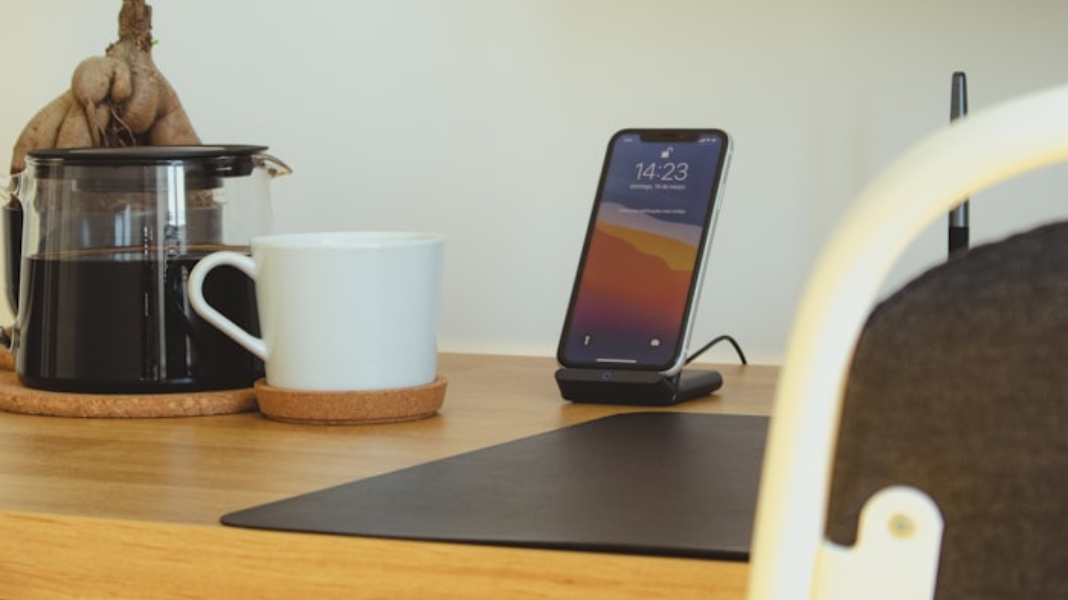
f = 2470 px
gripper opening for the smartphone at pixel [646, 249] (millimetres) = 66
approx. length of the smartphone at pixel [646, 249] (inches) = 5.4
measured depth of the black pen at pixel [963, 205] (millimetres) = 1416
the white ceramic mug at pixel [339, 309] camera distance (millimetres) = 1279
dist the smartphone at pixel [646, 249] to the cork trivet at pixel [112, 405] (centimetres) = 29.8
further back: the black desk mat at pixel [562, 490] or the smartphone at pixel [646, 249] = smartphone
